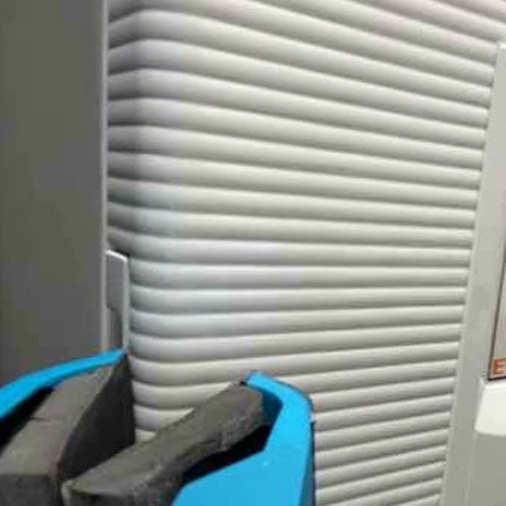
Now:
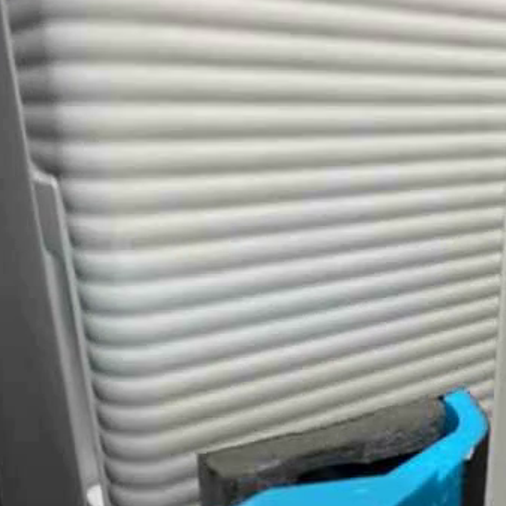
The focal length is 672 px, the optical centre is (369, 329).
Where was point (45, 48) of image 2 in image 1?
[134, 167]
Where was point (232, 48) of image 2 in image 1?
[265, 177]
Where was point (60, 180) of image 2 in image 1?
[129, 257]
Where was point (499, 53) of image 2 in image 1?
[465, 190]
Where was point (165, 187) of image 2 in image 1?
[204, 270]
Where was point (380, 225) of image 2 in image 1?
[362, 310]
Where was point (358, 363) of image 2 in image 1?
[334, 416]
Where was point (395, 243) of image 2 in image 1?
[372, 325]
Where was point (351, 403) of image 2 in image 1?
[325, 449]
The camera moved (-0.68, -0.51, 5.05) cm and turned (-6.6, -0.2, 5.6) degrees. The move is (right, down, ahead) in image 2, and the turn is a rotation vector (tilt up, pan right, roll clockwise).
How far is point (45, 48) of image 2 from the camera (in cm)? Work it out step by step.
Match in image 1: (134, 167)
Lens distortion: small
Without the rotation = (134, 167) rotated by (6.6, 0.2, -5.6) degrees = (110, 108)
Parallax in x = 110 - 45 = 65 px
Pixels from centre = 110 - 369 = -259 px
Depth = (focal length * move right - pixels from centre * move ahead) / parallax = (672 * (-0.68) - (-259) * 5.05) / 65 = (-456.96 - (-1307.95)) / 65 = 850.99 / 65 = 13.1 cm
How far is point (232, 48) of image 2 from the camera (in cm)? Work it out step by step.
Match in image 1: (265, 177)
Lens distortion: small
Without the rotation = (265, 177) rotated by (6.6, 0.2, -5.6) degrees = (245, 105)
Parallax in y = 105 - 48 = 57 px
Pixels from centre = 105 - 329 = -224 px
Depth = (focal length * move down - pixels from centre * move ahead) / parallax = (672 * (-0.51) - (-224) * 5.05) / 57 = (-342.72 - (-1131.2)) / 57 = 788.48 / 57 = 13.8 cm
